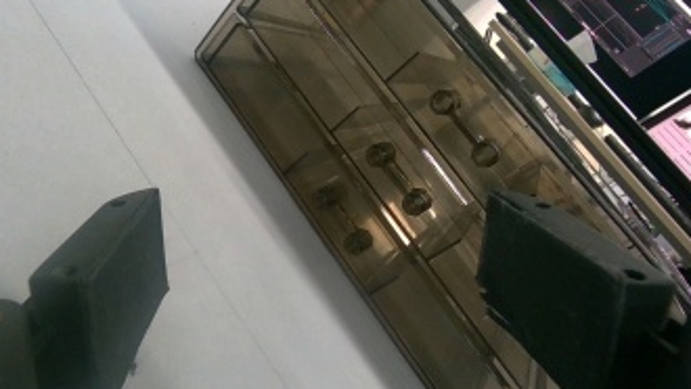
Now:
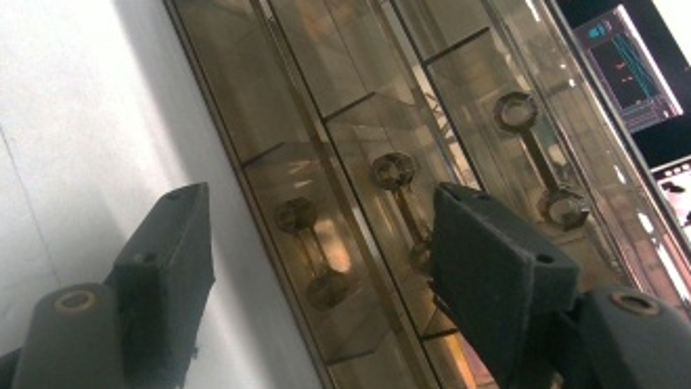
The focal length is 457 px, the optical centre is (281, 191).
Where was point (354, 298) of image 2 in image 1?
[377, 244]
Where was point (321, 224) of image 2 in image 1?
[345, 200]
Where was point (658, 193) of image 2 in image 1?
[540, 131]
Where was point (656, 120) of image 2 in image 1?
[680, 40]
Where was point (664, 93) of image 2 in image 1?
[683, 12]
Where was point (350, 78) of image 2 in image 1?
[341, 100]
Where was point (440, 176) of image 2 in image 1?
[412, 150]
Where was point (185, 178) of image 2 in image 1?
[250, 189]
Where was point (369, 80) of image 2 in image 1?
[354, 99]
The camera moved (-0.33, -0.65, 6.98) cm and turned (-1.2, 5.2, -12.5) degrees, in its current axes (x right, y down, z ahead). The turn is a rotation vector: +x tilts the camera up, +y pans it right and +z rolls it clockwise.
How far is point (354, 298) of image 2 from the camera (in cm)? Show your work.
Same point in image 1: (377, 244)
Lens distortion: small
Corrected for the turn = (377, 244) rotated by (1.2, -5.2, 12.5) degrees = (322, 248)
Disparity in y = 248 - 298 = -50 px
Pixels from centre = 248 - 191 = 57 px
Depth = (focal length · move down - pixels from centre · move ahead) / disparity = (457 · (-0.65) - 57 · 6.98) / (-50) = (-297.05 - 397.86) / (-50) = -694.91 / (-50) = 13.9 cm
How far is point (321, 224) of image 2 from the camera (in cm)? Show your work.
Same point in image 1: (345, 200)
Lens distortion: small
Corrected for the turn = (345, 200) rotated by (1.2, -5.2, 12.5) degrees = (301, 199)
Disparity in y = 199 - 224 = -25 px
Pixels from centre = 199 - 191 = 8 px
Depth = (focal length · move down - pixels from centre · move ahead) / disparity = (457 · (-0.65) - 8 · 6.98) / (-25) = (-297.05 - 55.84) / (-25) = -352.89 / (-25) = 14.1 cm
